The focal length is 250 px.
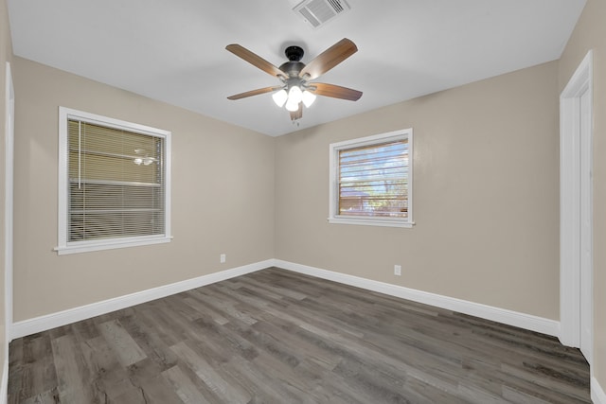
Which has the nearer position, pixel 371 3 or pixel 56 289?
pixel 371 3

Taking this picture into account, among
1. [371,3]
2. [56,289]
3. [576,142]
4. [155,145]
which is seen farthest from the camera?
[155,145]

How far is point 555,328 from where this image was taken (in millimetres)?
2338

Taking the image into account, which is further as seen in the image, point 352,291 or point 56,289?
point 352,291

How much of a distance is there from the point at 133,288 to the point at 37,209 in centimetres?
126

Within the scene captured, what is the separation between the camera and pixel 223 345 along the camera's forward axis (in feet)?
7.28

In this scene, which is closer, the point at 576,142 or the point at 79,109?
the point at 576,142

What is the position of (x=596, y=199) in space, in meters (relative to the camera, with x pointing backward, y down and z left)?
(-1.61, -0.02, -1.87)

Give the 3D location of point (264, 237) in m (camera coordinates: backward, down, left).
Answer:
(-4.74, 0.66, 0.72)

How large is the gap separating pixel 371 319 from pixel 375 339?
15.6 inches

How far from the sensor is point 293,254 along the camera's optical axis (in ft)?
15.0

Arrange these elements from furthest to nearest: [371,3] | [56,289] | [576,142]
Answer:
[56,289], [576,142], [371,3]

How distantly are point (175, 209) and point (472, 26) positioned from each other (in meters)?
3.72

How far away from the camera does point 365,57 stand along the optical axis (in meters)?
2.31

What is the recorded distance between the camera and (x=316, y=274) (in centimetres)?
420

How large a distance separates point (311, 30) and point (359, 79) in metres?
0.94

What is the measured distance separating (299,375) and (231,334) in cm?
86

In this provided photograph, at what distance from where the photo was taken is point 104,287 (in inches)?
112

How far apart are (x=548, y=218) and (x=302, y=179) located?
3164 millimetres

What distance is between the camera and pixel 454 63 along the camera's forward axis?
2422 millimetres

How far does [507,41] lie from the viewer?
2.09 m

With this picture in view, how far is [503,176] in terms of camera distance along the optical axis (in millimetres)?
2611

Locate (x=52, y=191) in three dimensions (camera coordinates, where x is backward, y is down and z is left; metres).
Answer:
(-2.51, -0.10, 2.50)
